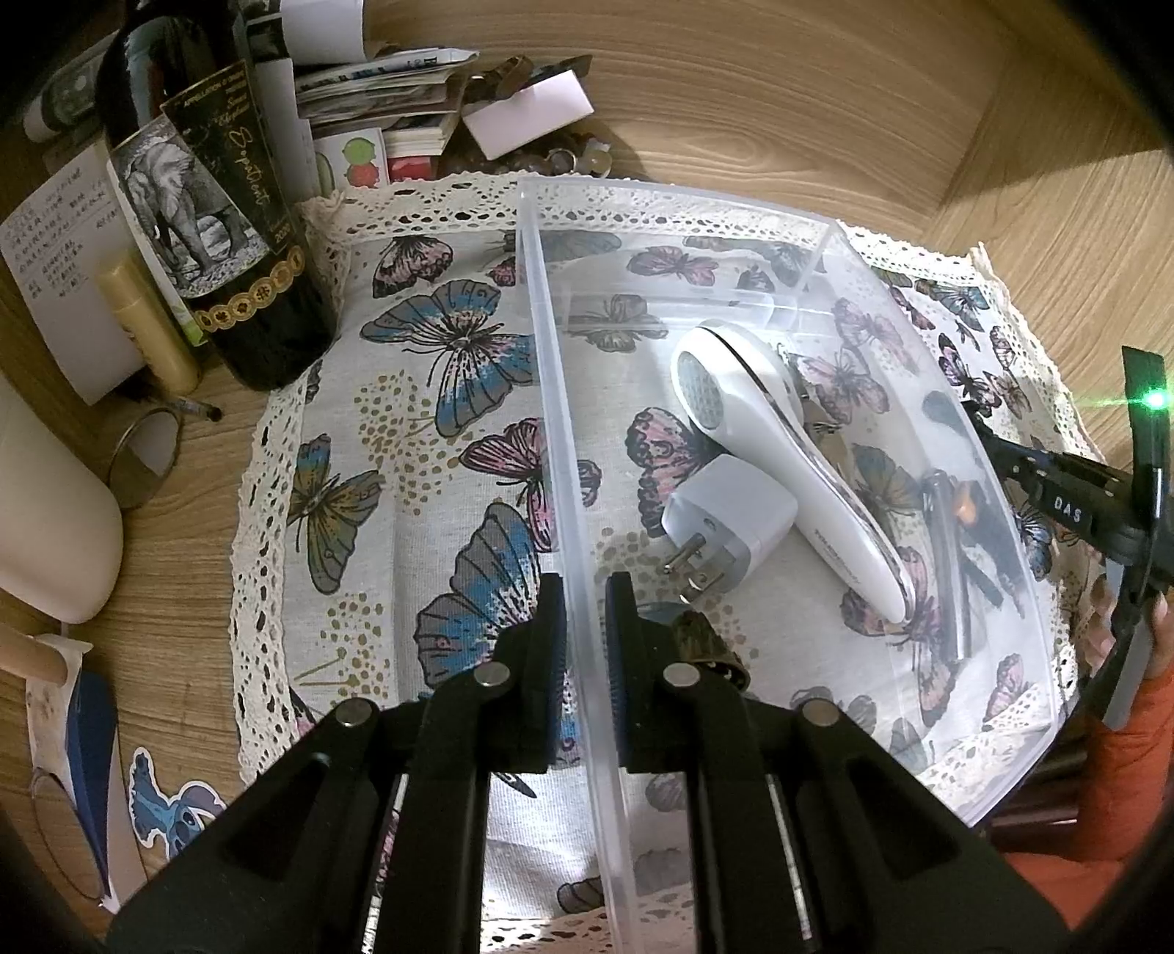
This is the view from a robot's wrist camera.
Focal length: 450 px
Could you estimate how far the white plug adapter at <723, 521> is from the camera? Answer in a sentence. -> Seen from the camera, the white plug adapter at <723, 521> lies at a depth of 13.4 cm.
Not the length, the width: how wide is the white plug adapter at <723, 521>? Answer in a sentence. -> A gripper closing on the white plug adapter at <723, 521> needs an opening of about 4.8 cm.
